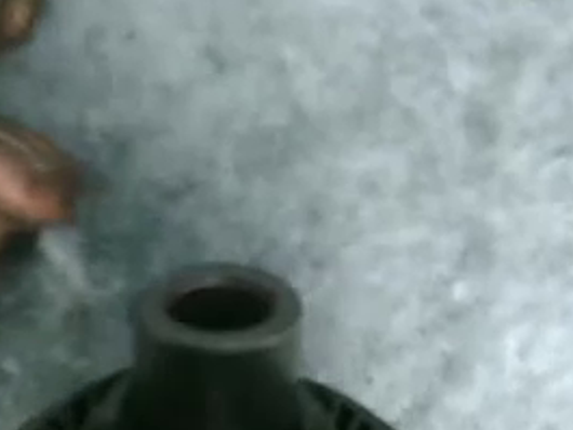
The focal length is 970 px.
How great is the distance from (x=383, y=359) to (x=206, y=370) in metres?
0.041

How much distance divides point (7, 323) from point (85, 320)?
0.039 feet

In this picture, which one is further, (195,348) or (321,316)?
(321,316)

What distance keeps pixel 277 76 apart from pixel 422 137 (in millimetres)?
22

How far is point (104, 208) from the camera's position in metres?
0.140

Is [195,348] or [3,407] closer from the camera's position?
[195,348]

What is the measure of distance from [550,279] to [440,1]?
0.135 ft

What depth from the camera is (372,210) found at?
0.445 feet

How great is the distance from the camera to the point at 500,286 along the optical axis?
133 millimetres

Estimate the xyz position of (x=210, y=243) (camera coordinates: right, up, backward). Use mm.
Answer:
(-11, -4, -138)

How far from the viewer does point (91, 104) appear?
0.462 ft

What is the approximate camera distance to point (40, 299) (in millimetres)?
141

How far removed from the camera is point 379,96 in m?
0.136

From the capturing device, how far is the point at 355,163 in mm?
136

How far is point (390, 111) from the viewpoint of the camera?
0.445 ft

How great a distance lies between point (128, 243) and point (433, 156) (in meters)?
0.045

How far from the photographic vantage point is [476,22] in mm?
135

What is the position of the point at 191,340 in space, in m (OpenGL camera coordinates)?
(-0.010, -0.013, -0.100)

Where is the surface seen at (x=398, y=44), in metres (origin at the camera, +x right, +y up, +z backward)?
(0.016, 0.024, -0.136)

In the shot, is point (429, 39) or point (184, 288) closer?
point (184, 288)

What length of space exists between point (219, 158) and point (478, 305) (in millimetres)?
42
